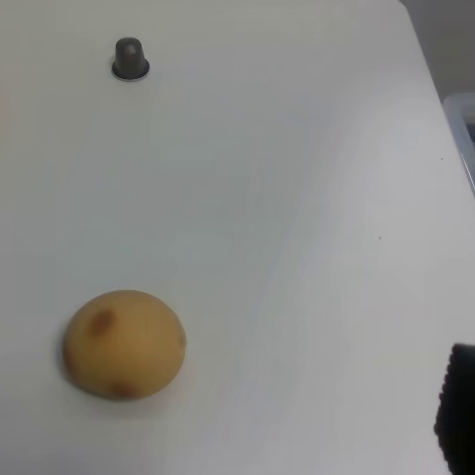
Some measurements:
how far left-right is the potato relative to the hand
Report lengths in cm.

left 3.1

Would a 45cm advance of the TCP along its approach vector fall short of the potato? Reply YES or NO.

NO.

